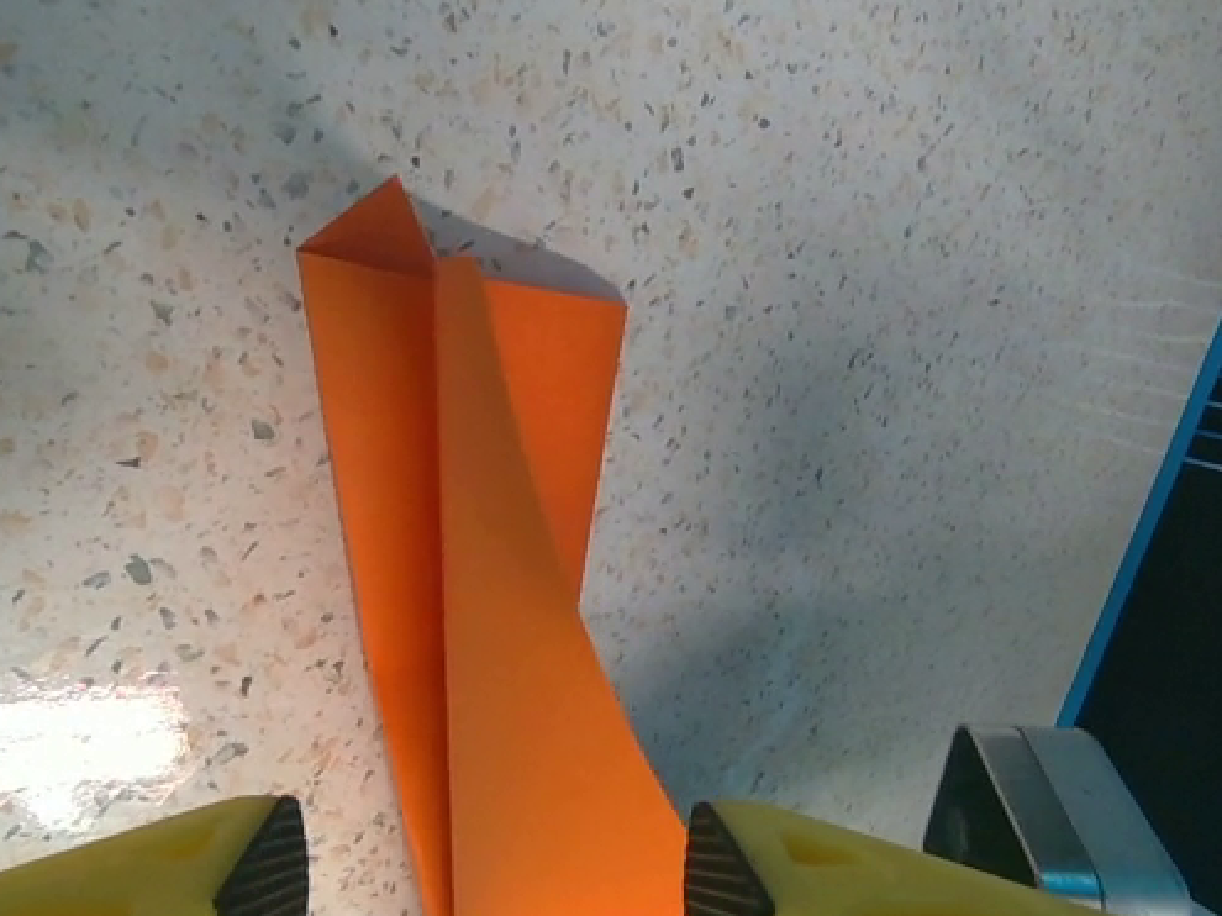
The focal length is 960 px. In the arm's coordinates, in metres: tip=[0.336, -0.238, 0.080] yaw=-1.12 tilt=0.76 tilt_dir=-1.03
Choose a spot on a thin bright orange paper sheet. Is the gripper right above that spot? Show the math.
Thin bright orange paper sheet: at (549, 870)
Where the gripper would land: (169, 591)
Gap right in the image ≈ 0.041 m
Gap up in the image ≈ -0.053 m
Image right, in the arm's axes = (cos(yaw), sin(yaw)) = (cos(-1.12), sin(-1.12)) = (0.436, -0.900)
Image up, in the arm's axes = (-sin(yaw), cos(yaw)) = (0.900, 0.436)
Move = gap right × image right + gap up × image up = 0.041 × (0.436, -0.900) + (-0.053) × (0.900, 0.436) = (-0.030, -0.060) m
Target = tip + move = (0.336, -0.238) + (-0.030, -0.060) = (0.306, -0.298) m
Length of the move = √((-0.030)² + (-0.060)²) = 0.067 m
Lined up (within 0.02 m)? 0.067 ≥ 0.02, so no
